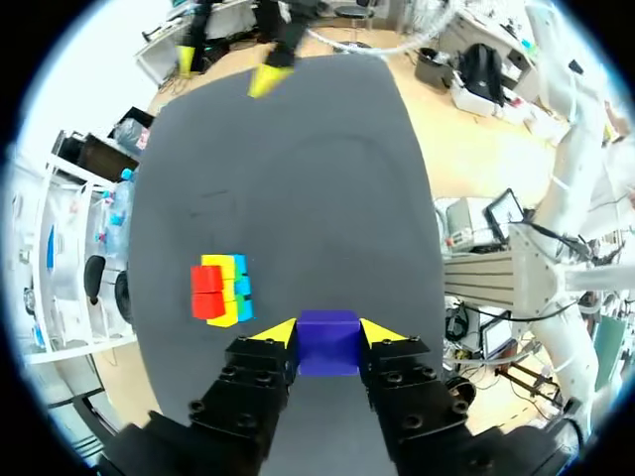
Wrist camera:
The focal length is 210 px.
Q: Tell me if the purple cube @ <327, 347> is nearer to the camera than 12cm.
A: yes
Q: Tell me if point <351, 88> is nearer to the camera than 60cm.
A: yes
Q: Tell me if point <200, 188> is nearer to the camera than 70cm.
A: yes
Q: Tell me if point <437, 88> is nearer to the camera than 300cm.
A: yes
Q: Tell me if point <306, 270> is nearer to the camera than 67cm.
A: yes
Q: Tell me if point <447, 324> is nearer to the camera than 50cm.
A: no
